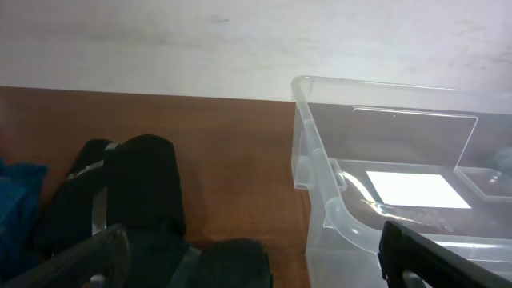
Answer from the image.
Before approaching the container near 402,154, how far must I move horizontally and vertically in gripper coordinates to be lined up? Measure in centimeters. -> 24.1 cm to the right and 13.1 cm down
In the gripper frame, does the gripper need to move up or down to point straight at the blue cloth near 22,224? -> down
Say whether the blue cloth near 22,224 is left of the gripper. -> yep
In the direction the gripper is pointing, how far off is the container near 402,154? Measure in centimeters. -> 30.7 cm
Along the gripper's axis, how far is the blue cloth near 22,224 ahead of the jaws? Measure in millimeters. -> 109 mm
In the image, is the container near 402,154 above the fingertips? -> yep
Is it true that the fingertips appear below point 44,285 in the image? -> nope
